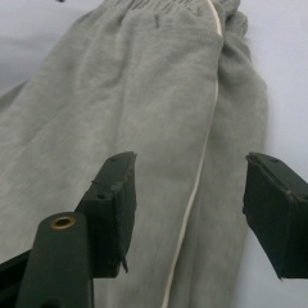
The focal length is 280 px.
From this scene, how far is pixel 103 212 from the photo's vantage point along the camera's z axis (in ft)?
0.24

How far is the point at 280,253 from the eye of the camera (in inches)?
2.96

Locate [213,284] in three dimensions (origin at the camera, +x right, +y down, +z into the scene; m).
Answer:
(0.030, 0.066, 0.139)

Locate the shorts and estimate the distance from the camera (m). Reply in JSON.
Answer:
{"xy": [105, 102], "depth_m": 0.230}

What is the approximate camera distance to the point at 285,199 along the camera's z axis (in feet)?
0.24

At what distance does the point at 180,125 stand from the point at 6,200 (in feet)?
0.42

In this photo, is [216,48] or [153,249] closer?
[153,249]

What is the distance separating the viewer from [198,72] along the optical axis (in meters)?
0.22

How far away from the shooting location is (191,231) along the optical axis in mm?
156

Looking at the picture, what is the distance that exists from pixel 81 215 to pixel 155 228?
0.294 feet

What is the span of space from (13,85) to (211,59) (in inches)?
7.36

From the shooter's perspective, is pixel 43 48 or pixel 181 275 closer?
pixel 181 275

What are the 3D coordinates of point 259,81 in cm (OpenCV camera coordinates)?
(8.8, -6.0, 22.7)

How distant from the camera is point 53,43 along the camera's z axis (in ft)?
1.01

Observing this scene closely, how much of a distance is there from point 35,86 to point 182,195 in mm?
169

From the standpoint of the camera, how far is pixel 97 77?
0.25 m

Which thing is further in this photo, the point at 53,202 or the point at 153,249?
the point at 53,202

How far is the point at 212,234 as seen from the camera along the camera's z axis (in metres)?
0.15
